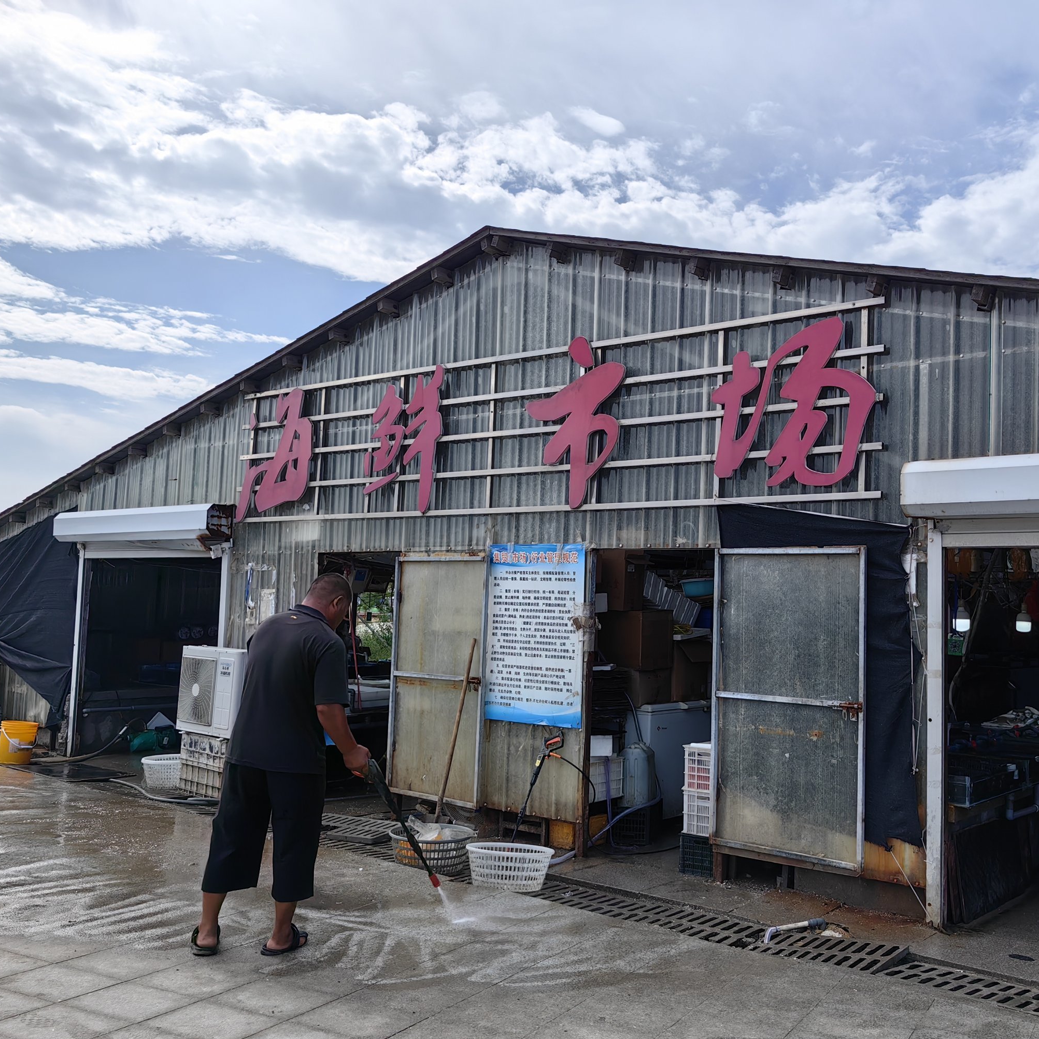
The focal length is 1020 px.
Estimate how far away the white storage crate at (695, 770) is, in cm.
790.2
